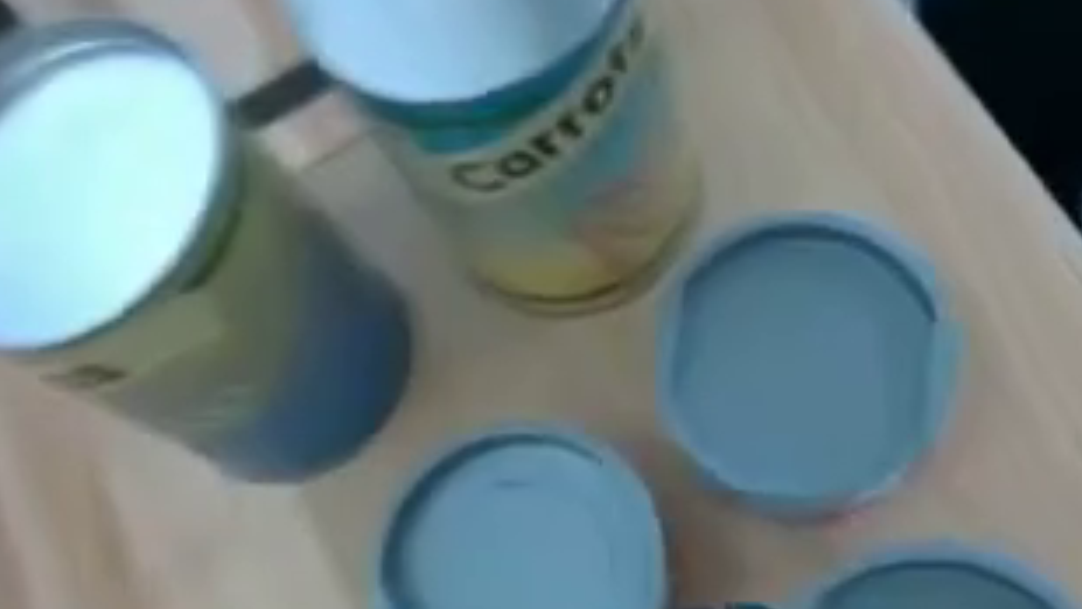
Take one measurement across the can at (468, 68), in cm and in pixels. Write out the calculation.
Physical span ≈ 5.6 cm
Edge pixels: (352, 93), (650, 31)
Span in pixels = √((650 − 352)² + (93 − 31)²) = 304 px
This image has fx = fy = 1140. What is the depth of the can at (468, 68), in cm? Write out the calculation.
Depth = focal length × physical span / span in pixels = 1140 × 5.6 / 304 = 21.0 cm
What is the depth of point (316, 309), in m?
0.237
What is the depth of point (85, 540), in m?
0.459
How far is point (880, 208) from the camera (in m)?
0.277
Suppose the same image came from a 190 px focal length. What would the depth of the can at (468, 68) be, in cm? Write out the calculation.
Depth = focal length × physical span / span in pixels = 190 × 5.6 / 304 = 3.5 cm
